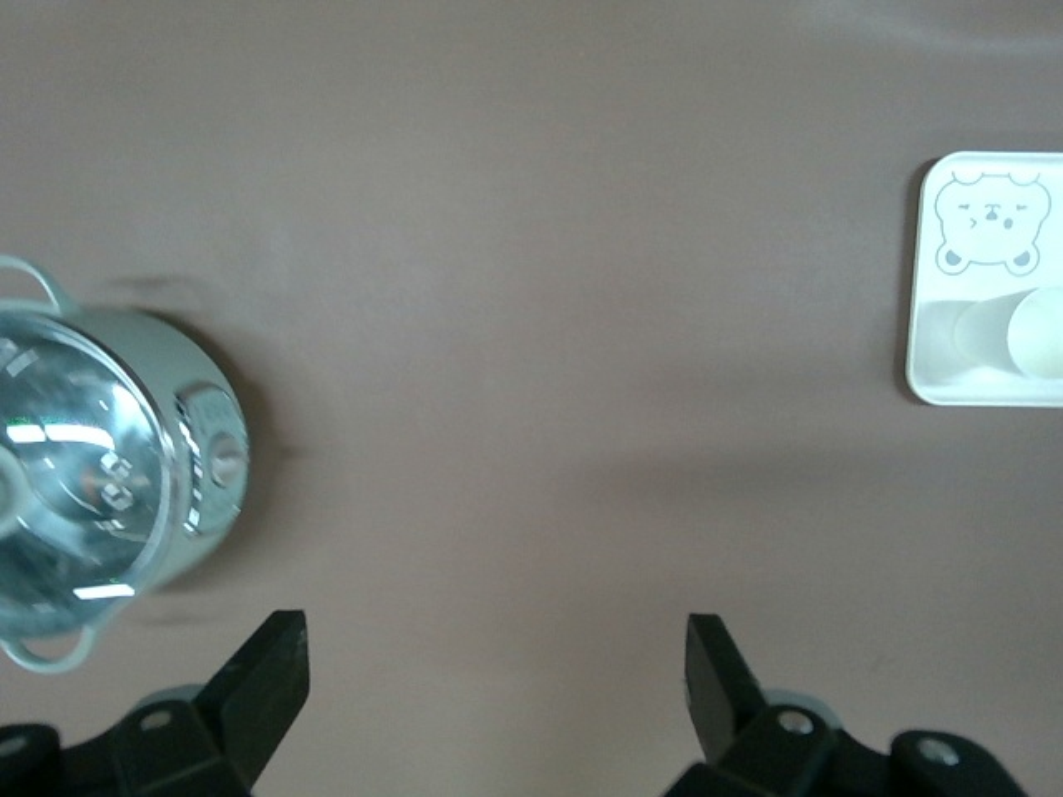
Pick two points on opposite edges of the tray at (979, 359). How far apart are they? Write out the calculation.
Real size ≈ 22.5 cm
Edges: (984, 151), (984, 405)
Apparent size = 405 − 151 = 254 px
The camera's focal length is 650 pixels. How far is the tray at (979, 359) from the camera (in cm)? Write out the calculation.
Depth = focal length × real size ÷ apparent size = 650 × 22.5 ÷ 254 = 57.6 cm
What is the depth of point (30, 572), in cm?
50.4
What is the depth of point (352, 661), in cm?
61.6
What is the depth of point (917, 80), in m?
0.558
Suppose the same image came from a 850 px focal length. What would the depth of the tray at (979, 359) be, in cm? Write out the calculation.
Depth = focal length × real size ÷ apparent size = 850 × 22.5 ÷ 254 = 75.3 cm
